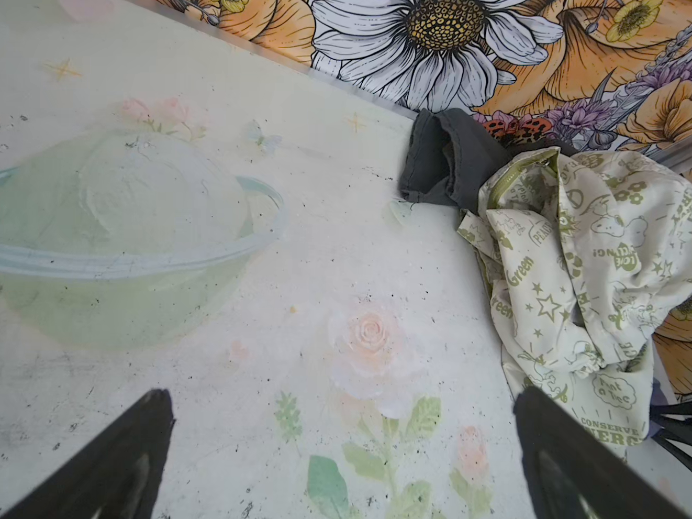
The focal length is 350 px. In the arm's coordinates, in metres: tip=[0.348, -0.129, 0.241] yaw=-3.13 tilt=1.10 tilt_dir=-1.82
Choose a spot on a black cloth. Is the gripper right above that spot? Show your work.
Black cloth: pixel (454, 154)
Going straight down, the gripper lands at: (205, 440)
Gap right in the picture ~ 0.252 m
Gap up in the picture ~ 0.307 m
Picture right, in the arm's axes = (cos(yaw), sin(yaw)) = (cos(-3.13), sin(-3.13)) = (-1.000, -0.012)
Picture up, in the arm's axes = (-sin(yaw), cos(yaw)) = (0.012, -1.000)
Move = gap right * picture right + gap up * picture up = 0.252 * (-1.000, -0.012) + 0.307 * (0.012, -1.000) = (-0.248, -0.310) m
Target = tip + move = (0.348, -0.129) + (-0.248, -0.310) = (0.100, -0.439) m
Length of the move = sqrt((-0.248)**2 + (-0.310)**2) = 0.397 m
Lined up (within 0.02 m)? 0.397 >= 0.02, so no
